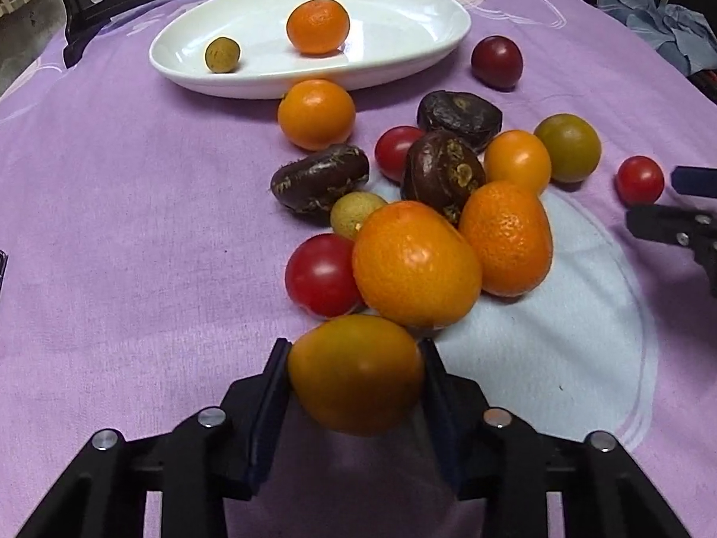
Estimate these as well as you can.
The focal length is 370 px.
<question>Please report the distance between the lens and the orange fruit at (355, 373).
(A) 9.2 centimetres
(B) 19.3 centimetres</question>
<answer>(A) 9.2 centimetres</answer>
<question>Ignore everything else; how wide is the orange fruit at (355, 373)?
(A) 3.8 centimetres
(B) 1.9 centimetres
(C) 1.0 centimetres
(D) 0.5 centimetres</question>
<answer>(A) 3.8 centimetres</answer>
